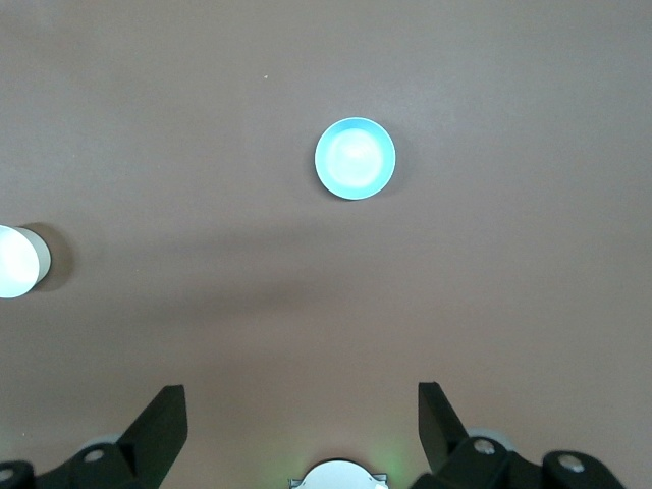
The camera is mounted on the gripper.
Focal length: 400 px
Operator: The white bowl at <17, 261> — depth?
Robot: About 615 mm from the camera.
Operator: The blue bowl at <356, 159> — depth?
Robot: About 620 mm from the camera.
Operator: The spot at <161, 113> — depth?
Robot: About 620 mm from the camera.
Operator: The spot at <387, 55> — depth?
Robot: About 595 mm from the camera.
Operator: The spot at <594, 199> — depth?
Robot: About 630 mm from the camera.
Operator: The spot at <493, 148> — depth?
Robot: About 618 mm from the camera.
